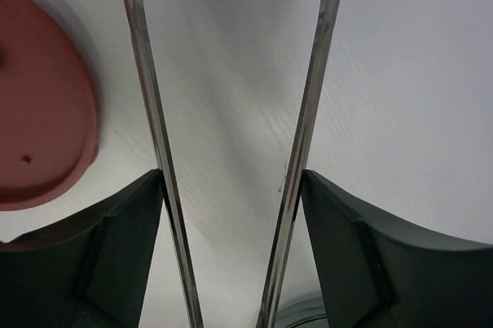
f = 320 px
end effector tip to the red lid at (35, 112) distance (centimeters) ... 12.8
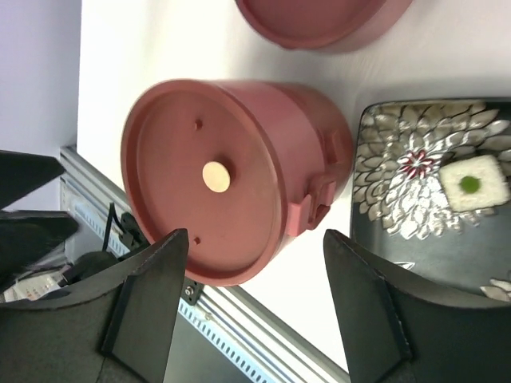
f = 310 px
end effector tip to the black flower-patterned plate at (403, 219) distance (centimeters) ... 20.4
